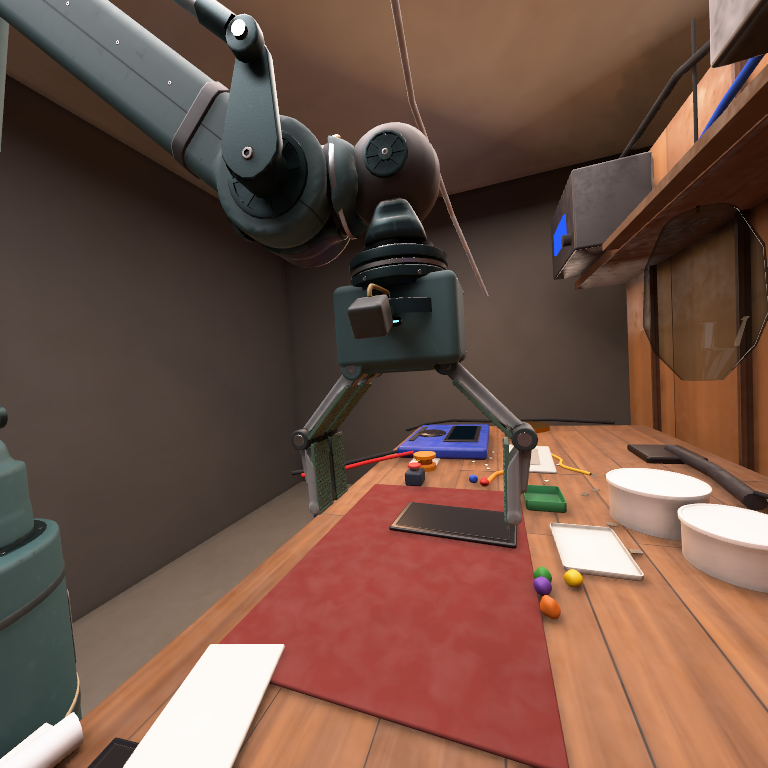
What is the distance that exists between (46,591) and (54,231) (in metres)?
1.976

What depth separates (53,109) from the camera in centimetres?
163.0

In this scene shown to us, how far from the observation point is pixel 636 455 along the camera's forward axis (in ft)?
4.164

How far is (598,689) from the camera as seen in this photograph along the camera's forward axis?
39.5 centimetres

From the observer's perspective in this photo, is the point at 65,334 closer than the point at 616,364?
Yes

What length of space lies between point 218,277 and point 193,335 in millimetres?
560

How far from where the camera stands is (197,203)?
94.98 inches

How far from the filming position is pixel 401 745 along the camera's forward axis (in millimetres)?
351

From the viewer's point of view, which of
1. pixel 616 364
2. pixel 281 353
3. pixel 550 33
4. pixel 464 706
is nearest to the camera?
pixel 464 706

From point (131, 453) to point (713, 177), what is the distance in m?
2.785

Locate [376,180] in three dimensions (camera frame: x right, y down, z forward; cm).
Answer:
(-0.6, -16.3, 25.5)

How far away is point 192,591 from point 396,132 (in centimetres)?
230.8

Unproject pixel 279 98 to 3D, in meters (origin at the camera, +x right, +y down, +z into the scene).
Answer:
(-0.558, -1.525, 1.704)

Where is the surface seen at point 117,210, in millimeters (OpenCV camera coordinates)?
(-1577, -1027, 1888)

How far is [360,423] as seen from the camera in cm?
321.9

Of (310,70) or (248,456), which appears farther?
(248,456)

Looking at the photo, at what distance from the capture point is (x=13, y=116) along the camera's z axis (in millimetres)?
1489

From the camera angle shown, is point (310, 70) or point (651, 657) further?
point (310, 70)

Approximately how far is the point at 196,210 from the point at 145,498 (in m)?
2.057

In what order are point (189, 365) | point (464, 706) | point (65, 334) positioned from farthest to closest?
point (189, 365) > point (65, 334) > point (464, 706)

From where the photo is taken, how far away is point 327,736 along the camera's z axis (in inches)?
14.37

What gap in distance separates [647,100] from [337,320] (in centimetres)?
279.6

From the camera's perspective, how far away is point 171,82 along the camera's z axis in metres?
0.282
